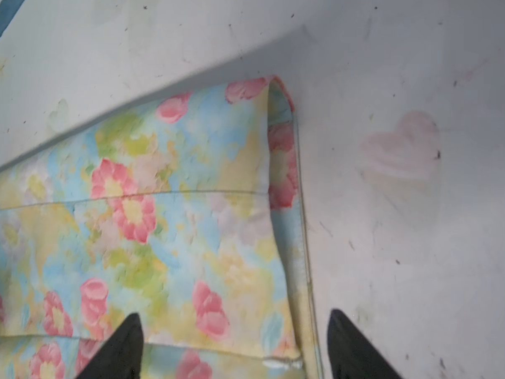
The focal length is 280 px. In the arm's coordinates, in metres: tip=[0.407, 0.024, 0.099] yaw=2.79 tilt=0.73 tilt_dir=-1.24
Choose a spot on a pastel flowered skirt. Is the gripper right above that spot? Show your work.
Pastel flowered skirt: at (147, 219)
Where the gripper would land: (297, 264)
Offset right in the image ~ -0.102 m
Offset up in the image ~ 0.021 m
Image right, in the arm's axes = (cos(yaw), sin(yaw)) = (cos(2.79), sin(2.79)) = (-0.939, 0.344)
Image up, in the arm's axes = (-sin(yaw), cos(yaw)) = (-0.344, -0.939)
Move = offset right * image right + offset up * image up = -0.102 * (-0.939, 0.344) + 0.021 * (-0.344, -0.939) = (0.089, -0.055) m
Goal = tip + move = (0.407, 0.024) + (0.089, -0.055) = (0.496, -0.031) m
Length of the move = sqrt(0.089**2 + (-0.055)**2) = 0.105 m
Lined up (within 0.02 m)? 0.105 >= 0.02, so no
